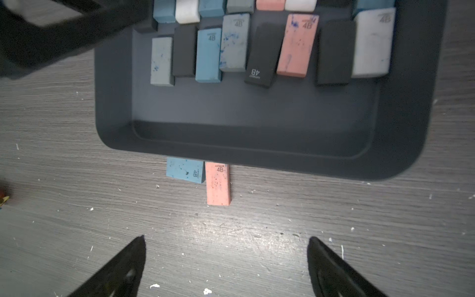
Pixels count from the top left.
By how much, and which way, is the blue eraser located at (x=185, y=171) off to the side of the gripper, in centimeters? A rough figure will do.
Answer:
Left: 5 centimeters
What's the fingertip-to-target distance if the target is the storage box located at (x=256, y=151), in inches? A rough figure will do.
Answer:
4 inches
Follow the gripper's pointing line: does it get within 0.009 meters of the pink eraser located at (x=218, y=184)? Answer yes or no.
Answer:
No
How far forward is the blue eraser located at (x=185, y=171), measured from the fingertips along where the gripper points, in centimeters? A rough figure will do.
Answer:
9 centimeters
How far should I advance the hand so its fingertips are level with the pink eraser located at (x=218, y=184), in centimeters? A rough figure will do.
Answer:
8 centimeters
